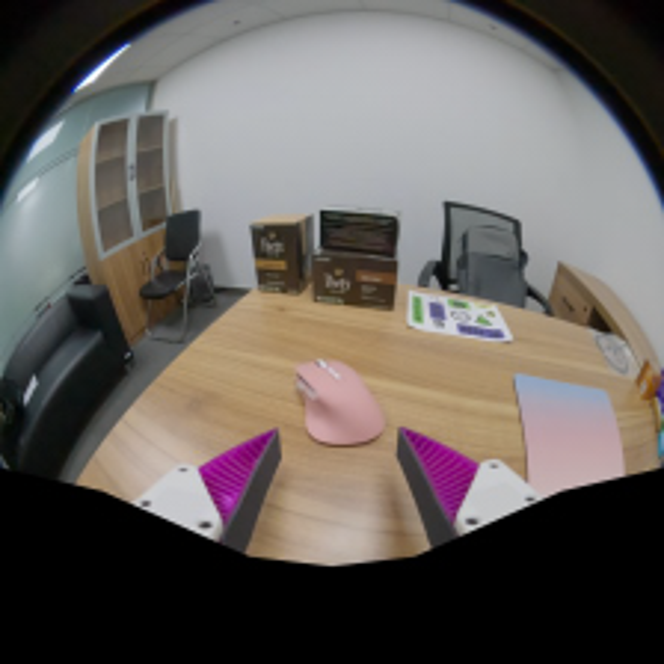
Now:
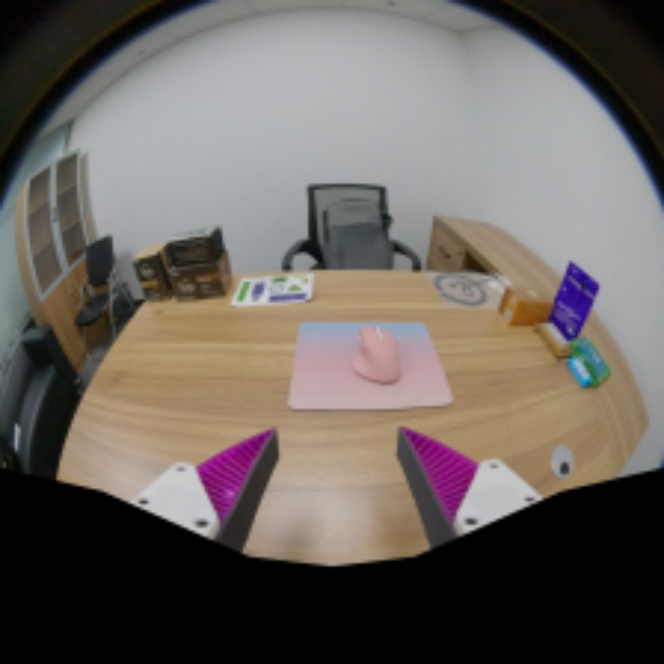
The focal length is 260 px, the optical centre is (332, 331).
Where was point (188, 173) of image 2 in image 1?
[300, 161]
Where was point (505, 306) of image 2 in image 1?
[642, 378]
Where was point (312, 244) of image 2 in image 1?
[443, 267]
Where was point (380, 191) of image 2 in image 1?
[515, 224]
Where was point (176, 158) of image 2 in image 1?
[287, 142]
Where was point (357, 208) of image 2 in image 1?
[497, 238]
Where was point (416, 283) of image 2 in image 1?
[584, 339]
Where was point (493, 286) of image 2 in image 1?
[627, 353]
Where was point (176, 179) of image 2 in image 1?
[285, 165]
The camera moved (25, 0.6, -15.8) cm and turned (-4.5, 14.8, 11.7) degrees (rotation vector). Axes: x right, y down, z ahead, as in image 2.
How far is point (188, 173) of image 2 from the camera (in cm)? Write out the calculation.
In image 1: (300, 161)
Lens distortion: too large to triangulate
Depth ≈ 140.9 cm
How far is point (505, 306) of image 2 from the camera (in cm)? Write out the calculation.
In image 1: (642, 378)
Lens distortion: too large to triangulate
Depth ≈ 53.9 cm
